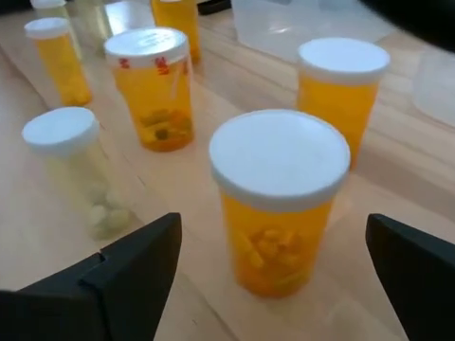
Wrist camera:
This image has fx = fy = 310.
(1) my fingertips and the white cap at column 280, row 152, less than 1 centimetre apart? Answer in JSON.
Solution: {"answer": false}
